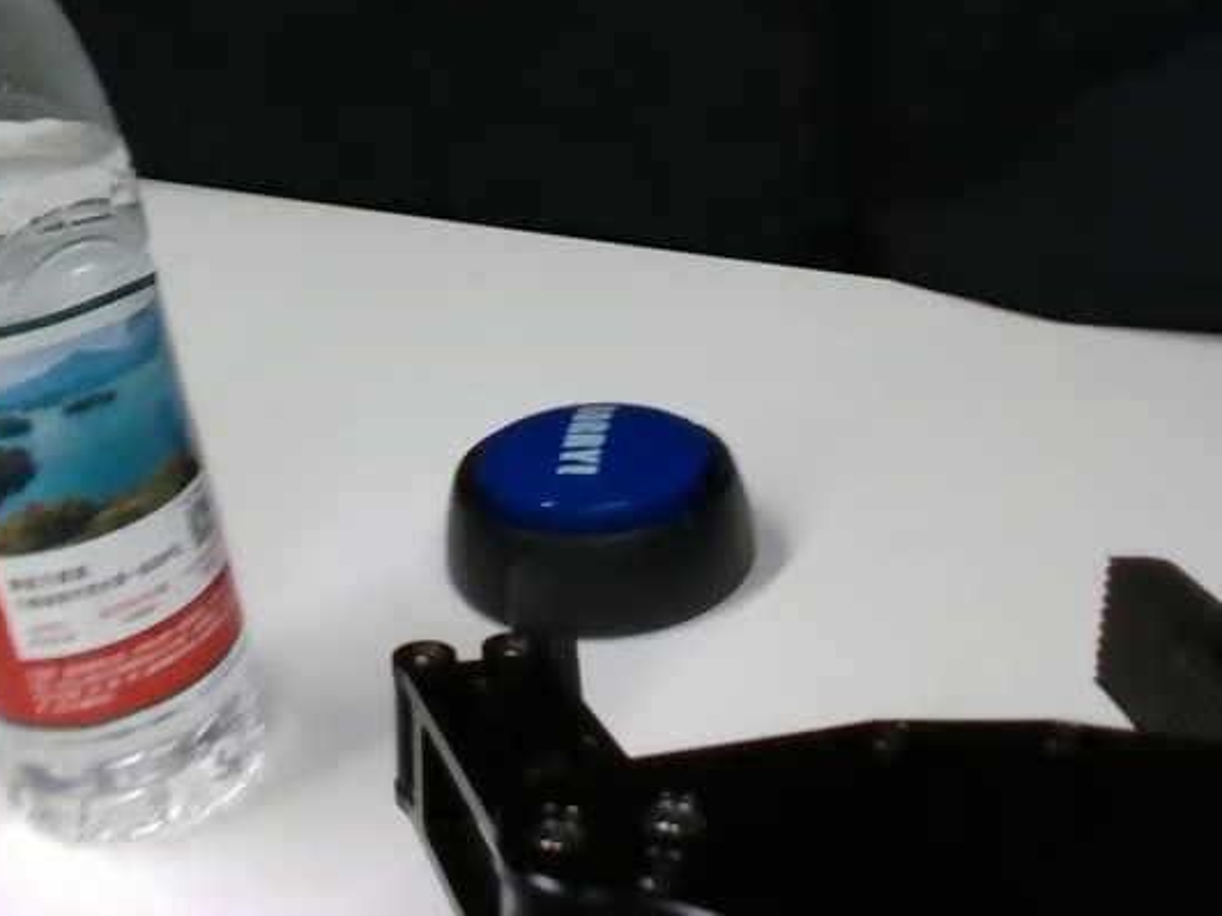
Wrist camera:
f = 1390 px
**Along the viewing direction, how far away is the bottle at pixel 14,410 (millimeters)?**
264 mm

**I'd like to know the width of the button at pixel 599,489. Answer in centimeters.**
8.3 cm

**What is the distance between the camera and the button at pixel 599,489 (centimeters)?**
36.3 cm

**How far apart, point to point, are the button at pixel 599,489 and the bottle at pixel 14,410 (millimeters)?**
155 mm

